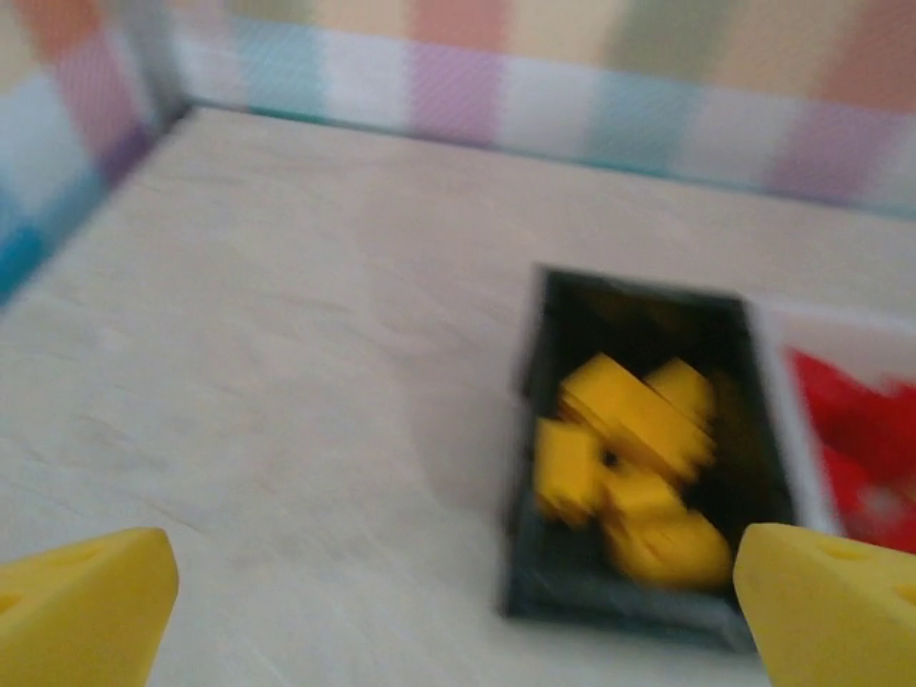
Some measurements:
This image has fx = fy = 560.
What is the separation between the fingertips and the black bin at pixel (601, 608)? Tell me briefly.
It measures 19 cm.
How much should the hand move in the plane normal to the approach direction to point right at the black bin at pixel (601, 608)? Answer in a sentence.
The gripper should go 7 cm to the right and 14 cm down.
